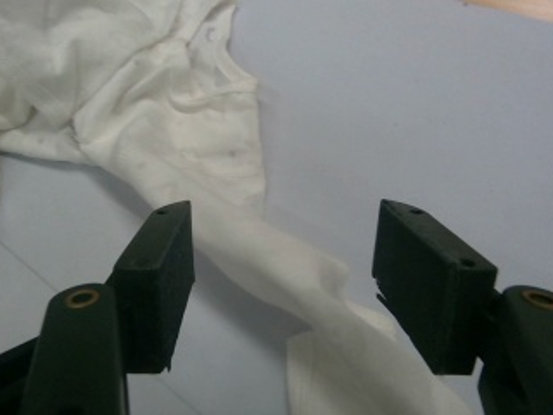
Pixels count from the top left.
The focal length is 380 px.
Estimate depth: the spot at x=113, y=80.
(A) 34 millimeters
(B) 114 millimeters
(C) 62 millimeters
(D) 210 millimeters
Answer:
(D) 210 millimeters
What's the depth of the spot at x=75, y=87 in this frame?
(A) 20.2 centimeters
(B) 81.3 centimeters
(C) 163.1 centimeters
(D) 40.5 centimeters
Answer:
(A) 20.2 centimeters
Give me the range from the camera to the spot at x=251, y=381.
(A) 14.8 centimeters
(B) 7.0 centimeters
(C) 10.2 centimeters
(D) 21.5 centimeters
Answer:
(A) 14.8 centimeters
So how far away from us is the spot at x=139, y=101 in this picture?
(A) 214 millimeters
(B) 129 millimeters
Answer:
(A) 214 millimeters
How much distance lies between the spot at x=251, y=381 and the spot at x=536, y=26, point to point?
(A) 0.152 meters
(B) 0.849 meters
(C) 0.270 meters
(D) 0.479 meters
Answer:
(C) 0.270 meters
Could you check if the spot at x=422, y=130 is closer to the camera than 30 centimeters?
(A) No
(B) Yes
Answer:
(B) Yes
